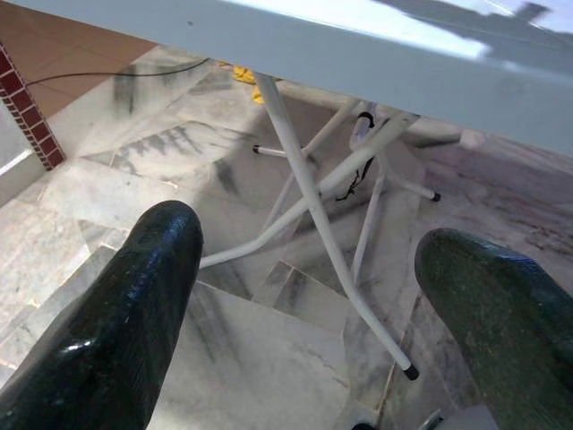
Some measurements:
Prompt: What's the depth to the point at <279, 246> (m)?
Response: about 0.971 m

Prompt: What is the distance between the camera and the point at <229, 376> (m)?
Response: about 0.792 m

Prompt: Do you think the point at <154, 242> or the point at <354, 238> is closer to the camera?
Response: the point at <154, 242>

